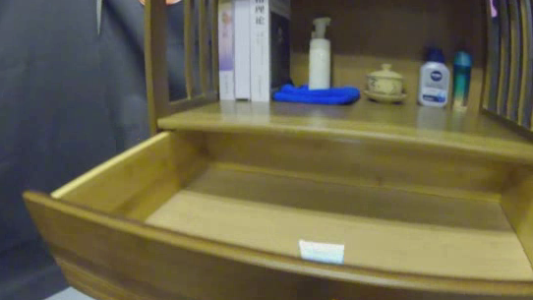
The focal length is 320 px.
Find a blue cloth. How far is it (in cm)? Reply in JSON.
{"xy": [337, 96], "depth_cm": 54.4}
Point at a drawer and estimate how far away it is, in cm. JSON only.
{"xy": [482, 266], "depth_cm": 28.5}
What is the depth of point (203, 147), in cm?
52.0
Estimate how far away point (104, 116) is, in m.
1.090
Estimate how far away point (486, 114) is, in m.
0.520
